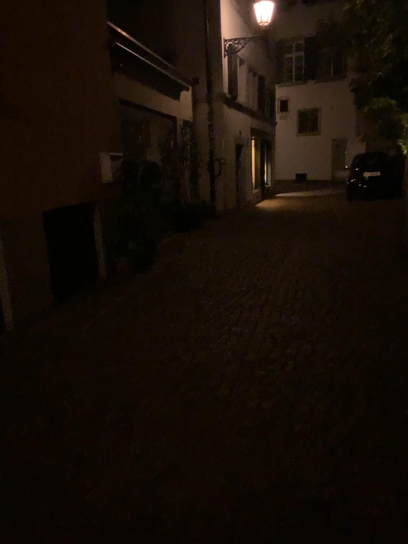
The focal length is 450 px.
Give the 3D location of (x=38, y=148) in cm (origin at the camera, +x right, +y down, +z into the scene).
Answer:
(-158, -113, 434)

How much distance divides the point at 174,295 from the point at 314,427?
273 cm

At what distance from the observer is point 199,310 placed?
4504 mm

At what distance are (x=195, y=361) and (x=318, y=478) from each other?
4.72 feet

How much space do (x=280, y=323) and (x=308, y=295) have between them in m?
0.89

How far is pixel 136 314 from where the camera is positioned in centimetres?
441

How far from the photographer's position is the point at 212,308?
455 centimetres

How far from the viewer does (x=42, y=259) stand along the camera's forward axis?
14.4 ft

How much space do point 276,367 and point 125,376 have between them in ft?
3.50

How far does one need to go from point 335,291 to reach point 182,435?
3015mm

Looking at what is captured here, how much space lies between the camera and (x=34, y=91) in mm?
4262

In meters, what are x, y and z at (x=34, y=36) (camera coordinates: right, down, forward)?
(-1.59, -2.16, 4.25)

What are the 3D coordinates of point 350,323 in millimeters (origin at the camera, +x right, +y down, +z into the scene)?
(1306, 505, 4000)

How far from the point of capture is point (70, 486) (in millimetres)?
2082

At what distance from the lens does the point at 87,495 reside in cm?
203

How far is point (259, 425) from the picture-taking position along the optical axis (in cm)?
253

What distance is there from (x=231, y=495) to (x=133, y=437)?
662mm

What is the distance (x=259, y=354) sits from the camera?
3451 mm
